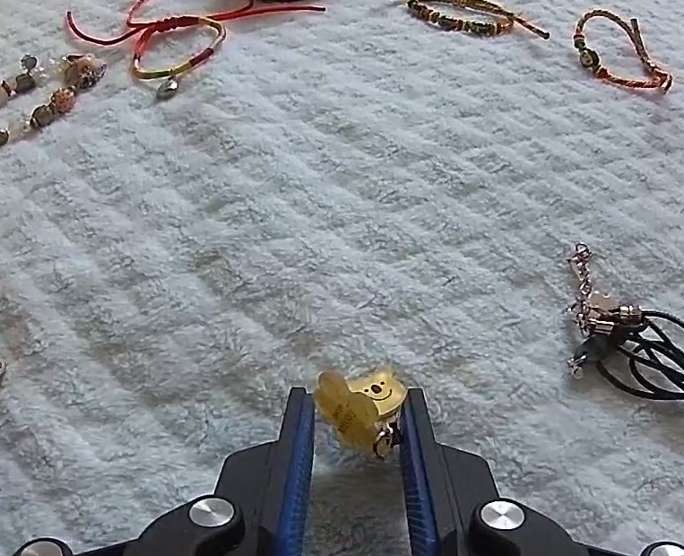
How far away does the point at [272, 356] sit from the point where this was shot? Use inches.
5.5 in, roughly.
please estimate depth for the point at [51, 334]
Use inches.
The camera is 5.6 in from the point at [51, 334].
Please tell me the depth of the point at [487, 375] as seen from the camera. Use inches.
The depth is 5.4 in.
